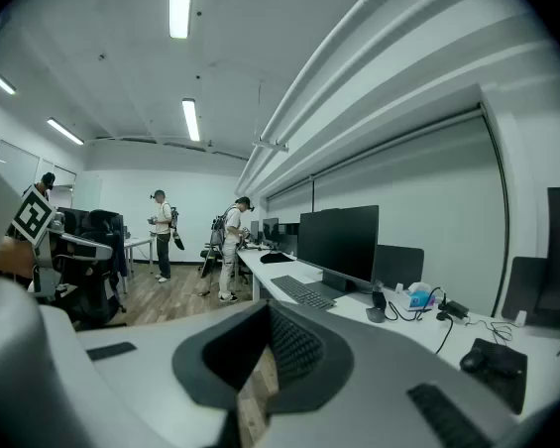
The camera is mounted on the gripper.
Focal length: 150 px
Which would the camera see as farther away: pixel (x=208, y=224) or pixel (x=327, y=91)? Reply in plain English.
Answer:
Pixel (x=208, y=224), by depth.
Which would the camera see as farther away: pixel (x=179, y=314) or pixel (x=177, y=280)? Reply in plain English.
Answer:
Pixel (x=177, y=280), by depth.
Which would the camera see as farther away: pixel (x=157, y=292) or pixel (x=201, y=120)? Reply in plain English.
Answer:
Pixel (x=201, y=120), by depth.
